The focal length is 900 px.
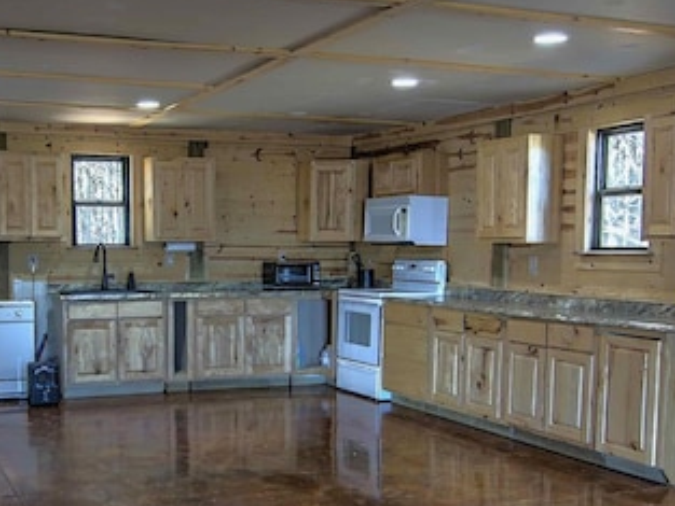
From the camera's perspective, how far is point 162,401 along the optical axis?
24.8ft

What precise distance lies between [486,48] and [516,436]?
2718 mm

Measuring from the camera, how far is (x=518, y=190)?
6.87m

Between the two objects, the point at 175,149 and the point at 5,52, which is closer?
the point at 5,52

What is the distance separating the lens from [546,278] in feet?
22.9

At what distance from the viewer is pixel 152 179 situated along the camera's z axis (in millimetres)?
8218

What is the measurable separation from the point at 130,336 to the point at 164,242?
1129mm

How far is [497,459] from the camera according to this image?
580cm

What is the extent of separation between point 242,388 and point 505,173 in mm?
3080

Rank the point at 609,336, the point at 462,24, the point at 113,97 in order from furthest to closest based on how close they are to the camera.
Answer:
the point at 113,97
the point at 609,336
the point at 462,24

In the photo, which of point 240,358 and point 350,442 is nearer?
point 350,442

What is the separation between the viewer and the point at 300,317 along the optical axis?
335 inches

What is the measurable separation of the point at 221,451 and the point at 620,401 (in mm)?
2478

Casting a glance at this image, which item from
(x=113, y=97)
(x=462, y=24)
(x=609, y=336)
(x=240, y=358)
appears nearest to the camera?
(x=462, y=24)

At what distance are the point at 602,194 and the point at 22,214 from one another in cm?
477

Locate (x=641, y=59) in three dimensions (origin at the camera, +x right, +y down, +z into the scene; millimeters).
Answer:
(1786, -1136, 5655)

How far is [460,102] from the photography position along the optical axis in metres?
7.16

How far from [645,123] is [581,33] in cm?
118

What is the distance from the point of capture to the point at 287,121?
320 inches

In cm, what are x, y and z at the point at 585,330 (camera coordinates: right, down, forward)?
(151, 49, 568)

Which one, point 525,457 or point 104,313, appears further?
point 104,313

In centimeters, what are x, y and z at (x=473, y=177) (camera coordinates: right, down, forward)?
(113, -62, 782)

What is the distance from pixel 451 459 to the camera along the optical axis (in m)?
5.76
